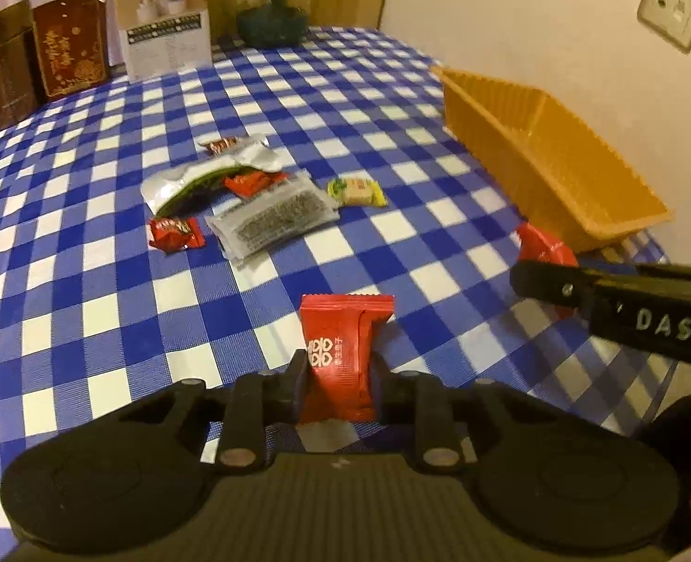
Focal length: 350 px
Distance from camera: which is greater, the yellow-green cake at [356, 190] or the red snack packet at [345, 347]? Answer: yellow-green cake
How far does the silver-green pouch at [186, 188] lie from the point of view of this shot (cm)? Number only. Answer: 22.9
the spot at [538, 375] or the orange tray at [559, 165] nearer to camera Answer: spot at [538, 375]
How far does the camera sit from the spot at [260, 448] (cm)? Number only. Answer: 6.4
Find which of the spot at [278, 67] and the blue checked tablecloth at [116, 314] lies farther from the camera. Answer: spot at [278, 67]
